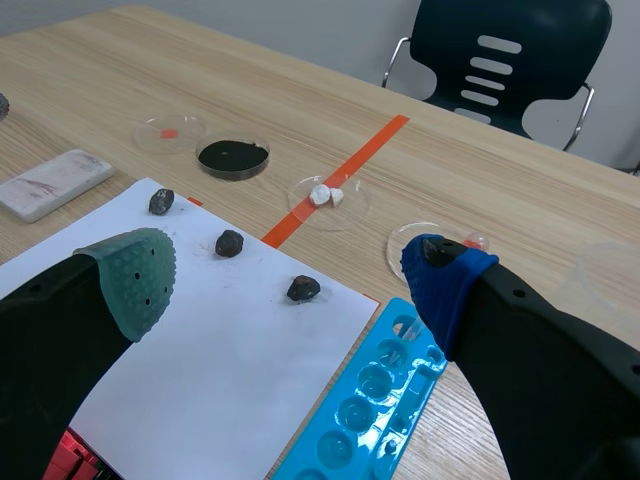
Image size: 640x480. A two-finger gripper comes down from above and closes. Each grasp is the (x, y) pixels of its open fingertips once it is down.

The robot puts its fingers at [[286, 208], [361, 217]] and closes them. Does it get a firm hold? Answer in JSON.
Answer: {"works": false, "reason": "misses"}

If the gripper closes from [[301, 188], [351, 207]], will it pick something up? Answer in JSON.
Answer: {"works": true}

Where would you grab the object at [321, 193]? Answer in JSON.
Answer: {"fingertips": [[306, 194], [346, 202]]}

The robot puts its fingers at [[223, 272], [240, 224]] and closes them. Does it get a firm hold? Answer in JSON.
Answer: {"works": true}

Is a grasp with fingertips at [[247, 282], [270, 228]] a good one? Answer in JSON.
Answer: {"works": false, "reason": "misses"}

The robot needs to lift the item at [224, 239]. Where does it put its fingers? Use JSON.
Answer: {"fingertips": [[204, 250], [254, 243]]}

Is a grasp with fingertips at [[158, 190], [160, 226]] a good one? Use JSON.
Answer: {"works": true}

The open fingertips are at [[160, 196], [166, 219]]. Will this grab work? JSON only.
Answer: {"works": true}

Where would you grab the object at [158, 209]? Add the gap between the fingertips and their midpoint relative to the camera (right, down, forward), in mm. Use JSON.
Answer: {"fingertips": [[134, 206], [190, 203]], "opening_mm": 57, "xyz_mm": [-172, -34, 411]}

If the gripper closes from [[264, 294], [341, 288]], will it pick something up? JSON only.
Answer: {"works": true}

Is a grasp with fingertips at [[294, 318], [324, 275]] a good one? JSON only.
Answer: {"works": true}

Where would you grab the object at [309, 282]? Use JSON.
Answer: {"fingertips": [[276, 291], [331, 295]]}

